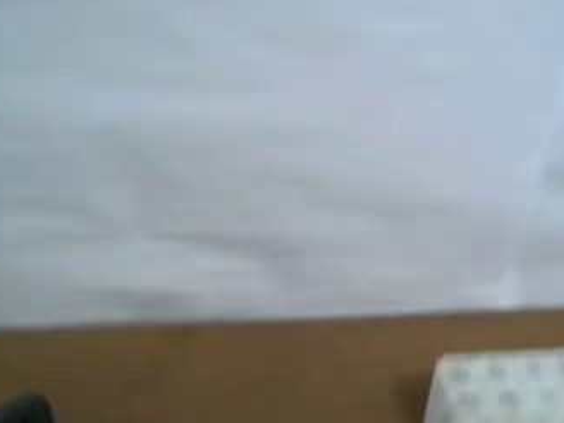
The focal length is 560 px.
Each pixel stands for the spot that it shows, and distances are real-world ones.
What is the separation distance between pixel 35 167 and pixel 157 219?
11.0 centimetres

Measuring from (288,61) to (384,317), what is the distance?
29.0 cm

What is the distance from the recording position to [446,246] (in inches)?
21.35

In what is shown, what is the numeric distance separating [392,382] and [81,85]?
0.372 meters

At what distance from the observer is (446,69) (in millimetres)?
448

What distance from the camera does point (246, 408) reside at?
49.1 cm

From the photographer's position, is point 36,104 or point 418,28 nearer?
point 418,28

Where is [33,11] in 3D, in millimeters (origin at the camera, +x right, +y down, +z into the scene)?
(-180, -146, 422)

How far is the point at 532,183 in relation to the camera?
1.662 feet

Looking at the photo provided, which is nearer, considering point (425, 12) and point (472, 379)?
point (472, 379)

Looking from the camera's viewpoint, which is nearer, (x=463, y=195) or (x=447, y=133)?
(x=447, y=133)

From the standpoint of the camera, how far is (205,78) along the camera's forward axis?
1.475 ft

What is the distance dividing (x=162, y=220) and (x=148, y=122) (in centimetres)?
9.6

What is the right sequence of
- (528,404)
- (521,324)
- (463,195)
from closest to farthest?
(528,404), (463,195), (521,324)

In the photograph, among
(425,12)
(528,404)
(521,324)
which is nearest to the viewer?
(528,404)

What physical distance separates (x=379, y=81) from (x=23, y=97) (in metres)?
0.284

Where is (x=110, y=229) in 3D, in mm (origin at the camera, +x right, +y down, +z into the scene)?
(-156, 17, 524)

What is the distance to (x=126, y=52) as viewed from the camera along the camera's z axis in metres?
0.438

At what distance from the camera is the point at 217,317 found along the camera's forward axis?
585mm

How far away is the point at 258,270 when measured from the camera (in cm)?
55.4

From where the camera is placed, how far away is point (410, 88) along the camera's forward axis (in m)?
0.457

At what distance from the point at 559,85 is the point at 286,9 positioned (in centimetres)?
23.8

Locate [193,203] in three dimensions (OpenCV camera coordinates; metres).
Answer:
(-0.079, -0.007, 0.511)
